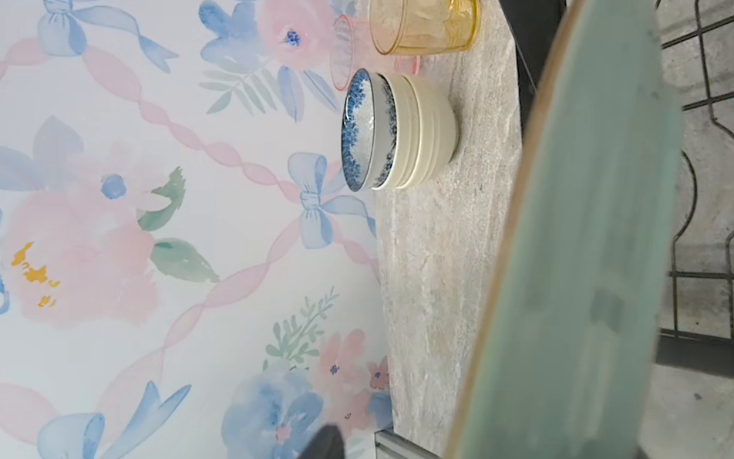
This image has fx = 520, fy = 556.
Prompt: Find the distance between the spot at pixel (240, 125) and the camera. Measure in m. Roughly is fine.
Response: Approximately 0.81 meters

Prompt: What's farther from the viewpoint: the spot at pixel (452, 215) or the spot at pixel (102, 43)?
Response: The spot at pixel (102, 43)

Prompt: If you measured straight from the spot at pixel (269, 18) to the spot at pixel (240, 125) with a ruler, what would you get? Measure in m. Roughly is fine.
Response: Approximately 0.18 meters

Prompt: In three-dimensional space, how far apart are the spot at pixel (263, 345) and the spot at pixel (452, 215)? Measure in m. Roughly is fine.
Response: Approximately 0.35 meters

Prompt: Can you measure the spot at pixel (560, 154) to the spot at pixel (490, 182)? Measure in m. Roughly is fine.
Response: Approximately 0.45 meters

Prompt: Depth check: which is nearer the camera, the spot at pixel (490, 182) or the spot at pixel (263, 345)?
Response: The spot at pixel (490, 182)

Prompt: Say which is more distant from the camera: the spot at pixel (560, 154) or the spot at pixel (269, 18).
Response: The spot at pixel (269, 18)

